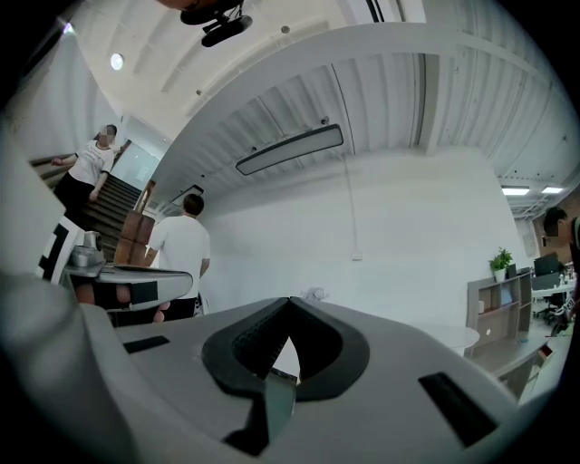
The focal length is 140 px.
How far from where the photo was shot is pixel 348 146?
4.762 feet

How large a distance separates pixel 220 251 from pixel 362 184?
2.227m

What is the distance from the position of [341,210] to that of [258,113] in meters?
1.367

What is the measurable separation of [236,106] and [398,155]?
1.819m

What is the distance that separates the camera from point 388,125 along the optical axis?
1.068 meters

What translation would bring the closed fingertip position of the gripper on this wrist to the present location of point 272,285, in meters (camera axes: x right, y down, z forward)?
(-0.191, 0.563, 1.342)

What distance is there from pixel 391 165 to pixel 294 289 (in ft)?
5.725

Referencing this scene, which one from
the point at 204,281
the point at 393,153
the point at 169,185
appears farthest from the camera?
the point at 169,185

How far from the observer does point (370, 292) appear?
1.004 meters

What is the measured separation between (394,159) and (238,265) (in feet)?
7.833

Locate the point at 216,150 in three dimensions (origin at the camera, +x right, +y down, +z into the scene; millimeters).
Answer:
(-1048, -1114, 1643)

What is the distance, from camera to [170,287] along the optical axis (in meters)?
0.102

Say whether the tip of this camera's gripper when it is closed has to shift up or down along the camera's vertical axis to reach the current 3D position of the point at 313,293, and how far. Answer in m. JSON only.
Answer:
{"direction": "down", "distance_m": 0.311}

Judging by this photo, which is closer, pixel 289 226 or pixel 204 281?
pixel 289 226

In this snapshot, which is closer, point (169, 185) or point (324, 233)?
point (324, 233)

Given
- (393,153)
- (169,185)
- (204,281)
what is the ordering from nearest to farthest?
(393,153), (204,281), (169,185)

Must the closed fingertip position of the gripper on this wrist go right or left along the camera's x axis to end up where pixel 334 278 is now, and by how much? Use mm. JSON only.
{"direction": "right", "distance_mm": 417}

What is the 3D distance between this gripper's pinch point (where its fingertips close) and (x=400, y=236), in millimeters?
1360

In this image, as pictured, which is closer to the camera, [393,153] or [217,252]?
[393,153]

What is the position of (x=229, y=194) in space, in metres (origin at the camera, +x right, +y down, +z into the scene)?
(-1.206, -0.702, 2.556)

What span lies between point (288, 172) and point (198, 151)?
55.24 inches

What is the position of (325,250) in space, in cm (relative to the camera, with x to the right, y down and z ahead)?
(35.1, 20.8, 131.9)

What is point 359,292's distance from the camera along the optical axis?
3.430 ft

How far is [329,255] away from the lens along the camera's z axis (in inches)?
50.65

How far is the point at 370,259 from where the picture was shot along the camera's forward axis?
109.9cm

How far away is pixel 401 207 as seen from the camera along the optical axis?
3.606 ft

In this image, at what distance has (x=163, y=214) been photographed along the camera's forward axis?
3283mm
